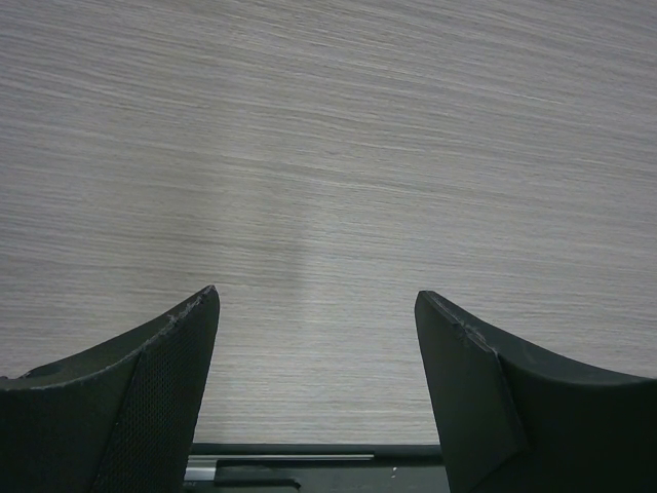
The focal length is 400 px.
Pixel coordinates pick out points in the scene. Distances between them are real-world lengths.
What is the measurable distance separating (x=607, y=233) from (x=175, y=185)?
41.0 centimetres

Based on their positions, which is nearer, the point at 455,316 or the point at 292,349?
the point at 455,316

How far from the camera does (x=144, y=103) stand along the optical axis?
0.308 m

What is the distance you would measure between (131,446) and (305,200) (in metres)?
0.268

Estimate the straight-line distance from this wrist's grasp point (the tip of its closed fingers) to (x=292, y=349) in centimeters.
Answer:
19.9

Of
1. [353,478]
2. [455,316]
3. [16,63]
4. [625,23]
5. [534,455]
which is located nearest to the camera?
[534,455]

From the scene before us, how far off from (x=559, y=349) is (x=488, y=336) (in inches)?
13.98

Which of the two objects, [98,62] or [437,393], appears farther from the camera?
[98,62]

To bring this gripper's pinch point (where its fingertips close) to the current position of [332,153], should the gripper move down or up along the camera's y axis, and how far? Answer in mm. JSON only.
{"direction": "up", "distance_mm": 98}

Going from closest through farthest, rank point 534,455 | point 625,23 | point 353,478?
point 534,455, point 353,478, point 625,23

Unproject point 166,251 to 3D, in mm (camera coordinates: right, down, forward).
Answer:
(-127, 2, 313)

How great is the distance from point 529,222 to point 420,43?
19.3cm

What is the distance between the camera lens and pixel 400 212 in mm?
354

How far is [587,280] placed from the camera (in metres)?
0.396

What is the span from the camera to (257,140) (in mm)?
327

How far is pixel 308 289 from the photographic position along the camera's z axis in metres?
0.337

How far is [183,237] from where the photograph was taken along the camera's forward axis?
31.6 centimetres

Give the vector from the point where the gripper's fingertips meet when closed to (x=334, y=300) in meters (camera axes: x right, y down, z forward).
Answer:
(0.007, 0.025, 0.192)

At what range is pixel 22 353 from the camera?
292 mm

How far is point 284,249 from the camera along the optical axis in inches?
13.09

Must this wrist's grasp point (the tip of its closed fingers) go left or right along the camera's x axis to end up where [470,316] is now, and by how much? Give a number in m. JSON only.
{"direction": "right", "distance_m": 0.044}

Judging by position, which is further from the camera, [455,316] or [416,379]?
[416,379]

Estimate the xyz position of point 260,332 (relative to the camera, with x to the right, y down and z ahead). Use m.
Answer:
(-0.056, 0.068, 0.329)

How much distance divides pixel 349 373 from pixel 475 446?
26.0 centimetres

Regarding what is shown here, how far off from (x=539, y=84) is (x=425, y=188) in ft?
0.516

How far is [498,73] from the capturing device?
373mm

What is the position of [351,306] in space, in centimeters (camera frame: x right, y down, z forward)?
(1.9, 4.9, 34.5)
